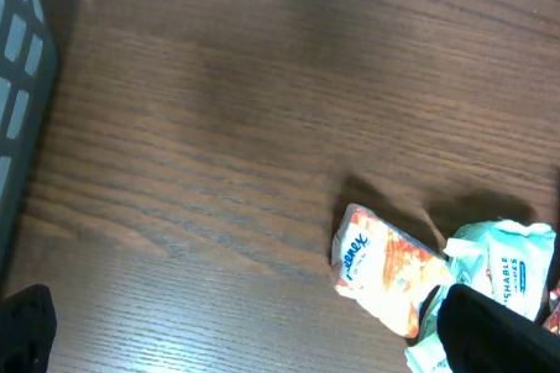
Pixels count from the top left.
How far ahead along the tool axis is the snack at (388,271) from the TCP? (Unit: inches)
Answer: about 3.9in
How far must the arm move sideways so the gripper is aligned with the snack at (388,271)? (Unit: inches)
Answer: right 3.1in
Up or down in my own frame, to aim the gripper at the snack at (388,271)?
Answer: down
